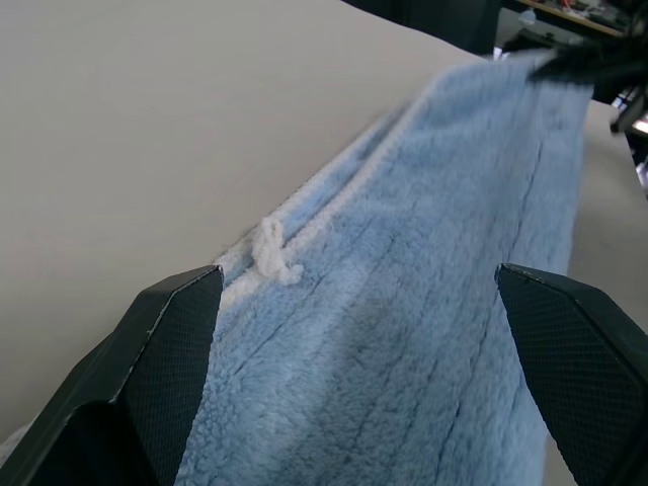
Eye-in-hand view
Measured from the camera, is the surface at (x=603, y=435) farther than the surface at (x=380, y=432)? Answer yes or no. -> No.
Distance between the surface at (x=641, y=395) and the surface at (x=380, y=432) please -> 0.064 m.
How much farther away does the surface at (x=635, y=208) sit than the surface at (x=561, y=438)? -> 0.192 m.
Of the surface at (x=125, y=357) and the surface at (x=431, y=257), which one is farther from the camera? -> The surface at (x=431, y=257).
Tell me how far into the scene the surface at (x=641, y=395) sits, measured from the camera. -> 0.056 m.
